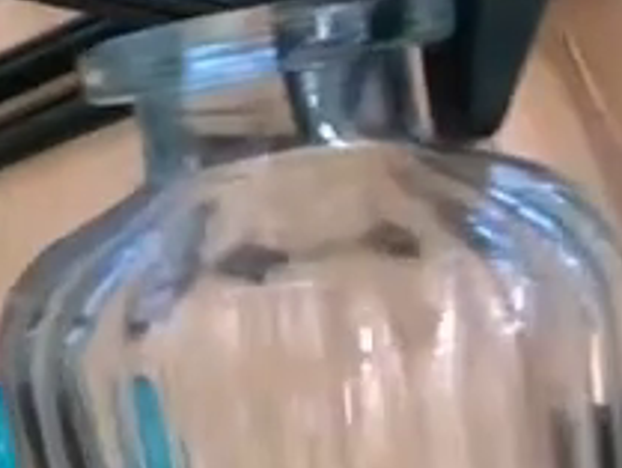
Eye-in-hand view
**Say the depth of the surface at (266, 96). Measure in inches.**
3.1 inches

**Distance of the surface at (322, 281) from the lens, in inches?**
2.9 inches

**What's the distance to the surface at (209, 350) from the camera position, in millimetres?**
72 millimetres

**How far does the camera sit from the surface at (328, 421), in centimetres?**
7.2 centimetres

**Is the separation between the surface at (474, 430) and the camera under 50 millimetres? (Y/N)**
N

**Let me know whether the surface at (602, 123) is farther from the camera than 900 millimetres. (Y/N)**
N

